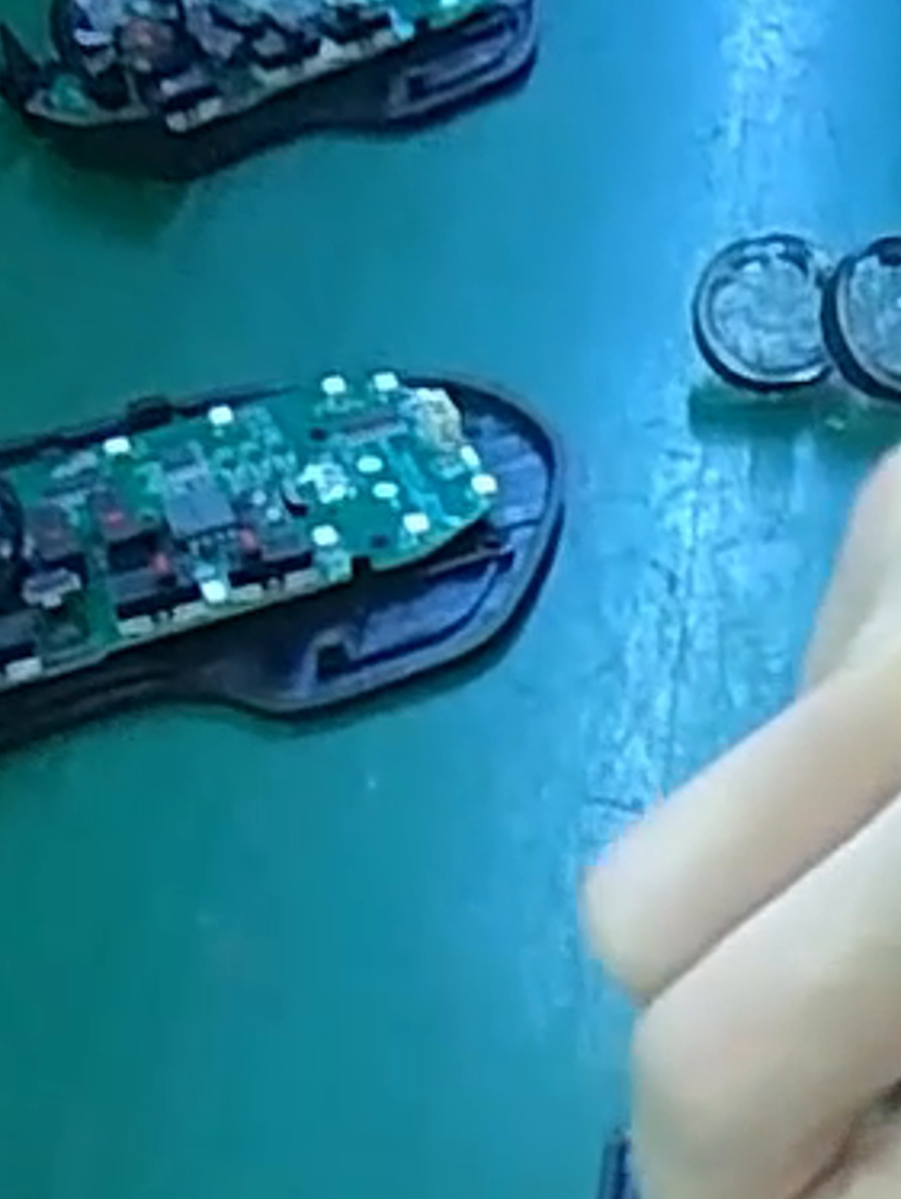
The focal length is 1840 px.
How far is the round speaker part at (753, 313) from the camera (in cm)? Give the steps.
Edge pixels: (761, 233), (761, 395)
Actual size ≈ 2.7 cm
Apparent size = 395 - 233 = 162 px
Distance from the camera = focal length · actual size / apparent size = 1840 · 2.7 / 162 = 30.7 cm
